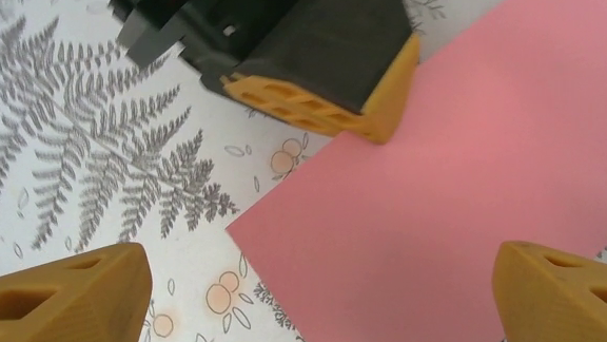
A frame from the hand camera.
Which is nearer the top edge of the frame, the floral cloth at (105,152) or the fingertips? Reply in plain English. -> The floral cloth at (105,152) is nearer the top of the frame than the fingertips.
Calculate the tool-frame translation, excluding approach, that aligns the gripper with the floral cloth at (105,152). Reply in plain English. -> The gripper should go 3.9 in to the left and 1.1 in down.
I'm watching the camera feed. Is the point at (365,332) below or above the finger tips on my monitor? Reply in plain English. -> The point at (365,332) appears below the finger tips in the picture.
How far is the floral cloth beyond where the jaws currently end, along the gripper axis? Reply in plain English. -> Approximately 3.7 in.
